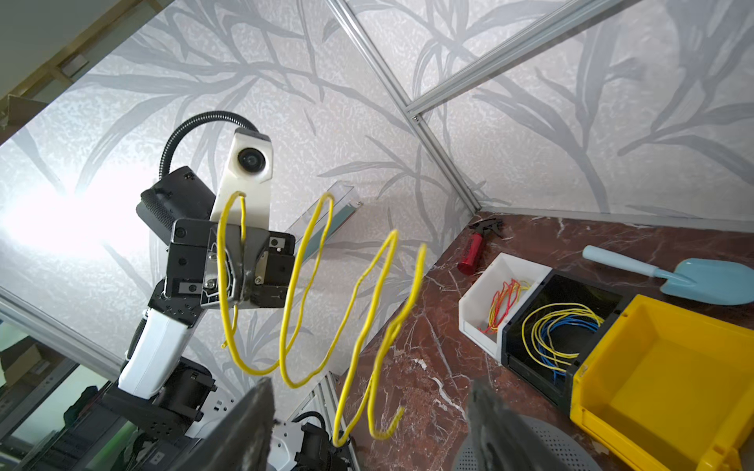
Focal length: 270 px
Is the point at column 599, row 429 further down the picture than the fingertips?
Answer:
yes
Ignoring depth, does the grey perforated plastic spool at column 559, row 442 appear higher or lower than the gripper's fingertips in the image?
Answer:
lower
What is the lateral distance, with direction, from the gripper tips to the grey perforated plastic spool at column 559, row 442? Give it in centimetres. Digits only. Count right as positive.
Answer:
23.9
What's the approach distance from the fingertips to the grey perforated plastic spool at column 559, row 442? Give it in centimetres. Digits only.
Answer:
12.1
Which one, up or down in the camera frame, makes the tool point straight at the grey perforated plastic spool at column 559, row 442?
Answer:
down
